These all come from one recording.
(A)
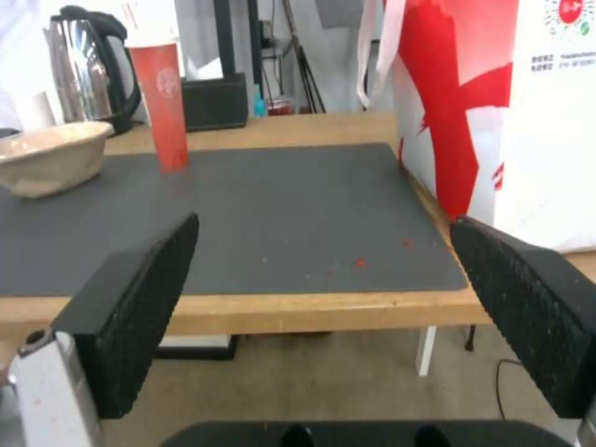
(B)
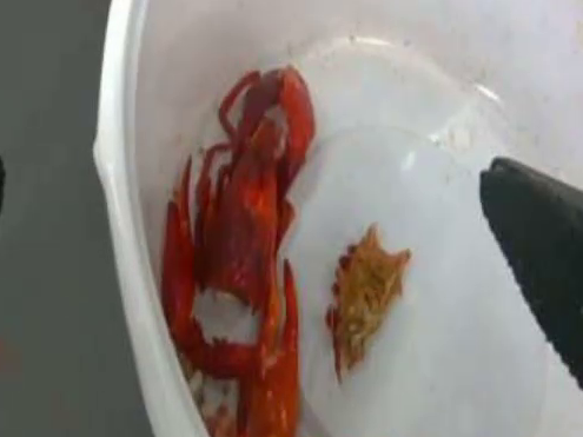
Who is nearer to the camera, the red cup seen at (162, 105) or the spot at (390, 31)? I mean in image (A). The spot at (390, 31)
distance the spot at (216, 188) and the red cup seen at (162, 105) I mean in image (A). Roughly 16.0 centimeters
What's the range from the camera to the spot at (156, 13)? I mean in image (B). Roughly 14.6 centimeters
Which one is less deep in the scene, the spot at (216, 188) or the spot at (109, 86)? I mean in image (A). The spot at (216, 188)
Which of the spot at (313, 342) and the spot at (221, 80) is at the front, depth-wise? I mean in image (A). The spot at (221, 80)
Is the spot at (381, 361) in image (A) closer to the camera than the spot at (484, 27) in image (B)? No
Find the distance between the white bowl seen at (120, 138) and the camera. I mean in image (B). Roughly 11.5 centimeters
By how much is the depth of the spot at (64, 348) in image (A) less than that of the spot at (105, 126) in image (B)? 5.2 centimeters
